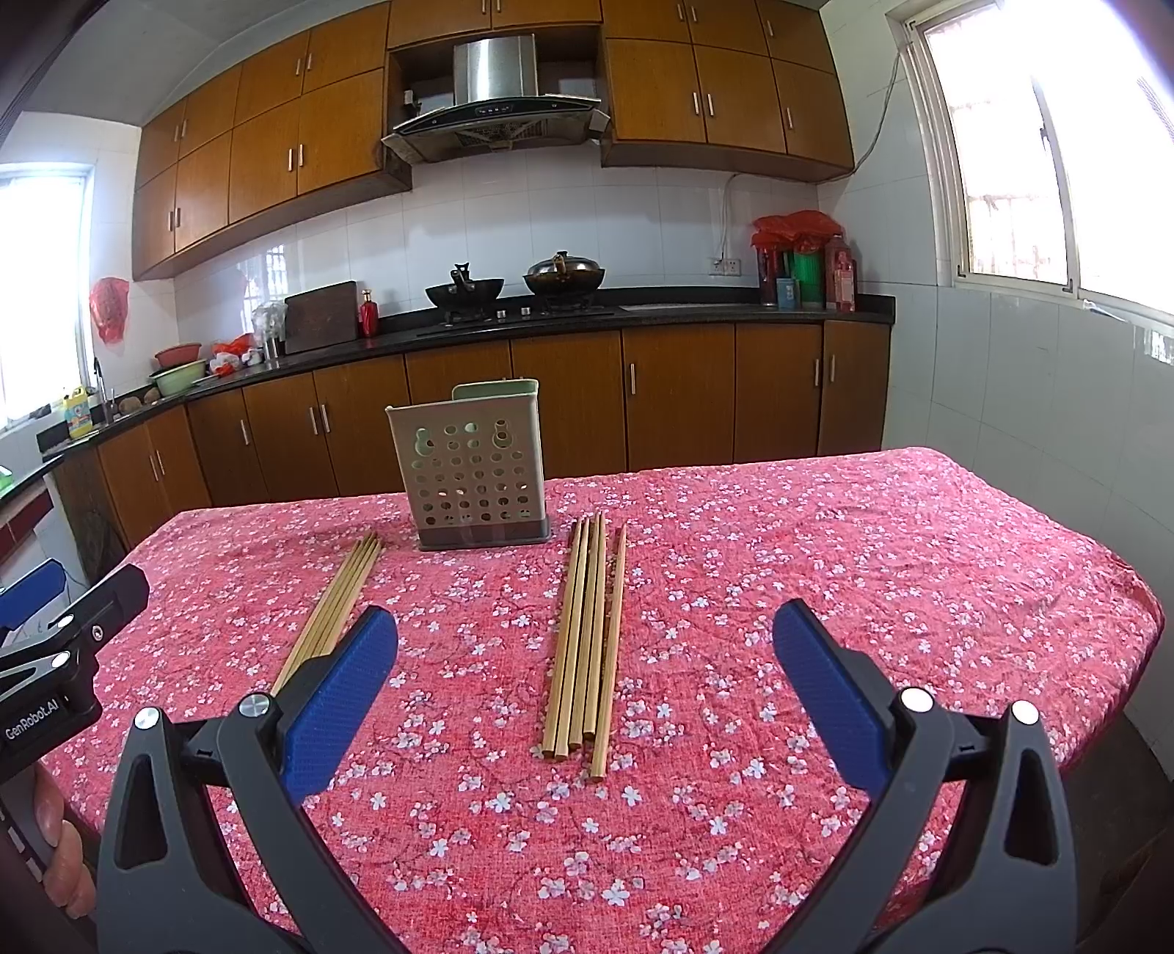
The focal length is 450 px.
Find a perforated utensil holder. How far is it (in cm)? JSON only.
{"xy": [470, 452], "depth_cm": 38.1}
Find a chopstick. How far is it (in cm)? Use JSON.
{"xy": [617, 574], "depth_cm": 35.9}
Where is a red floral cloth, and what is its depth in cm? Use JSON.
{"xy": [723, 809], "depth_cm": 16.8}
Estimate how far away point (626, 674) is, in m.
0.262
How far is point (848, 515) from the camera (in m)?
0.423
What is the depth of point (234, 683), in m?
0.235
